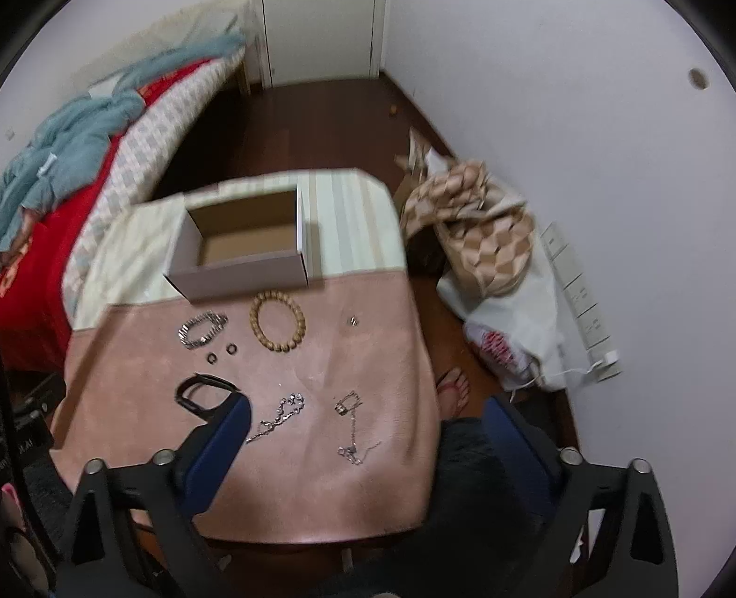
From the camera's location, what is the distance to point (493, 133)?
2.694 feet

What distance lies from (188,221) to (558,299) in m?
0.847

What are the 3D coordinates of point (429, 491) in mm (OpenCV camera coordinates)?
(67, 209, 259)

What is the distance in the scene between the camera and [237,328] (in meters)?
0.332

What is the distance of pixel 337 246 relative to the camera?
39.8 centimetres

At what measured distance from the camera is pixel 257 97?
1600 mm

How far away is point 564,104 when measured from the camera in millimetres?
476

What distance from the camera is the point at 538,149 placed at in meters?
0.637

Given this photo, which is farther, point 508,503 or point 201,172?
point 201,172

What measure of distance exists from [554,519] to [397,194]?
3.133 feet

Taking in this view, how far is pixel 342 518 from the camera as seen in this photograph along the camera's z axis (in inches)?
9.28

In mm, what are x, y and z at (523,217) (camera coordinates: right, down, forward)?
(402, -217, 651)

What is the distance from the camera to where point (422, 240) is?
2.571ft

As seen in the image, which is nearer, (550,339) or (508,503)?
(508,503)

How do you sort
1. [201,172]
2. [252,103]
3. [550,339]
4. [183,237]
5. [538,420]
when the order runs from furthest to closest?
[252,103], [201,172], [538,420], [550,339], [183,237]

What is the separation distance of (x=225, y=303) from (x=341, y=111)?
158.5 centimetres

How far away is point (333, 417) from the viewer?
0.290 metres

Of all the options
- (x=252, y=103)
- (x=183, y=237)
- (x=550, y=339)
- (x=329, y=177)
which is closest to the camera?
(x=183, y=237)

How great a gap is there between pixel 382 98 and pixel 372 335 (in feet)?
6.105

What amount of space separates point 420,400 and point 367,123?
1531 millimetres

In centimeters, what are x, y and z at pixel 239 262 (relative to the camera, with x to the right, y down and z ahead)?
(-14.4, -4.2, 30.2)

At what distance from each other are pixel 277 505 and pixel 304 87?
2.320 meters

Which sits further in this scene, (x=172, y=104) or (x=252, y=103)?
(x=252, y=103)
